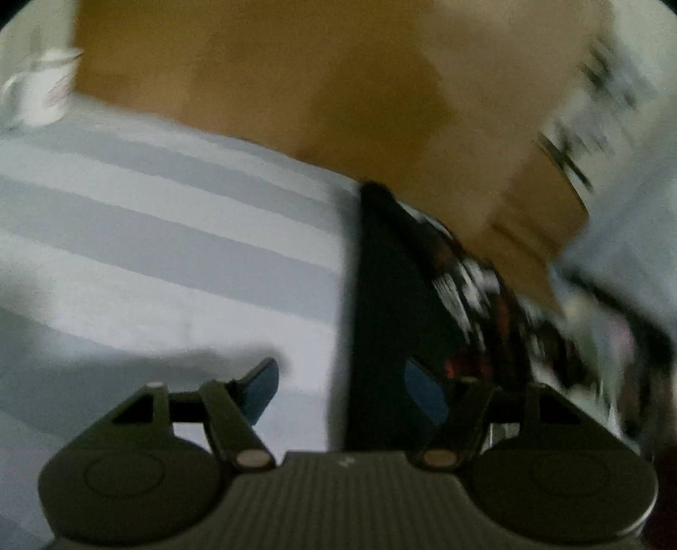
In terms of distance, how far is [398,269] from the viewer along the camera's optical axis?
1.017ft

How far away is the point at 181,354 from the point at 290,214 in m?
0.194

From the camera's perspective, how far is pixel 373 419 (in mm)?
200

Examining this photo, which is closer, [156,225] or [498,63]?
[156,225]

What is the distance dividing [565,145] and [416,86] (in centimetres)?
34.1

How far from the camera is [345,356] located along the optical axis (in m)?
0.237

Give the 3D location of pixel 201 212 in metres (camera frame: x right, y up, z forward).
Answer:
(-0.124, 0.063, 0.258)

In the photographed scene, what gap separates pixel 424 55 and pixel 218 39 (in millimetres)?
280

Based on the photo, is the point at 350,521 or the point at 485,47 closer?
the point at 350,521

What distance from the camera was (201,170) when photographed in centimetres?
29.9

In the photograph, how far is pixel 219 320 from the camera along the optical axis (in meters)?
0.202

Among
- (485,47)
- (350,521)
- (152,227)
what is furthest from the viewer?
(485,47)

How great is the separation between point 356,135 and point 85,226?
1.235 ft

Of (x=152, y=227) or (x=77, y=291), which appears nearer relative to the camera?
(x=77, y=291)

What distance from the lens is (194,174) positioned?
289 millimetres

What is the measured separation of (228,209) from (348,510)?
11.03 inches

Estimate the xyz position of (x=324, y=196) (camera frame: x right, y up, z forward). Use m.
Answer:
(-0.021, 0.107, 0.386)

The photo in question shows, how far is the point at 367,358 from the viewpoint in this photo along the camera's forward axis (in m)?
0.239

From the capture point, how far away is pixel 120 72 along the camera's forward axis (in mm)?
286

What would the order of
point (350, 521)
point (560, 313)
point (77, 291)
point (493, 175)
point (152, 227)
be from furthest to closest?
point (560, 313)
point (493, 175)
point (152, 227)
point (77, 291)
point (350, 521)

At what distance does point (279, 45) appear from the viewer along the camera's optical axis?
1.071ft

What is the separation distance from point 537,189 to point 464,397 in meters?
0.614

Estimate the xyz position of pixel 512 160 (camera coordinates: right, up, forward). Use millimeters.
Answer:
(302, 219, 480)
